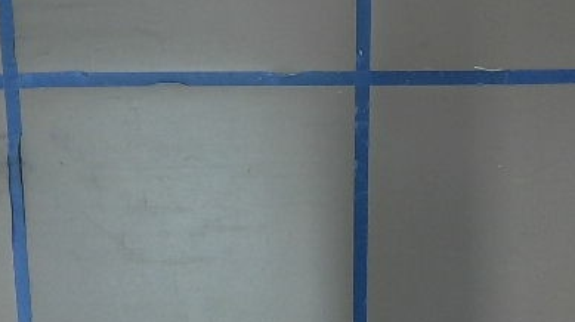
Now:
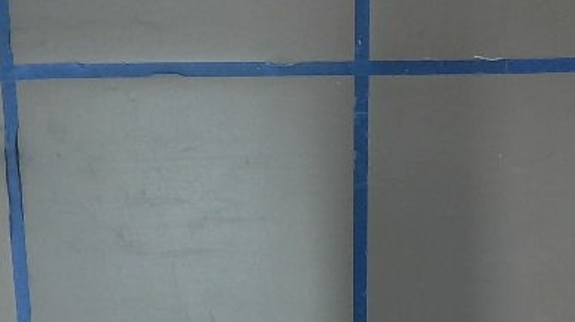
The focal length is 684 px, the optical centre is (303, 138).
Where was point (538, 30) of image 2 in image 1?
[538, 41]
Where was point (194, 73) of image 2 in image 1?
[196, 82]
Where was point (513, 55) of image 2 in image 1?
[513, 66]
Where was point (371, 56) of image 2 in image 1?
[372, 67]
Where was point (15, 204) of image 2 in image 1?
[17, 211]
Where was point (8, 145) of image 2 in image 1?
[11, 152]
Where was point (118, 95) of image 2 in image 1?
[121, 103]
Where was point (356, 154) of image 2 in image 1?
[357, 163]
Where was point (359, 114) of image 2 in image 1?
[360, 124]
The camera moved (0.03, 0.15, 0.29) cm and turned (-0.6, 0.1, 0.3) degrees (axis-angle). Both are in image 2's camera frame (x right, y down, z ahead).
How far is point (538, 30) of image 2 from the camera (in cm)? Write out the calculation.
In image 1: (538, 41)
Lens distortion: small
Corrected for the turn = (538, 41) rotated by (0.6, -0.1, -0.3) degrees = (536, 33)
Disparity in y = 33 - 30 = 3 px, too small to triangulate
Depth by eye: about 46.0 cm
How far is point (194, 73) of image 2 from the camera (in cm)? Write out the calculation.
In image 1: (196, 82)
Lens distortion: small
Corrected for the turn = (196, 82) rotated by (0.6, -0.1, -0.3) degrees = (194, 75)
Disparity in y = 75 - 73 = 2 px, too small to triangulate
Depth by eye: about 46.2 cm
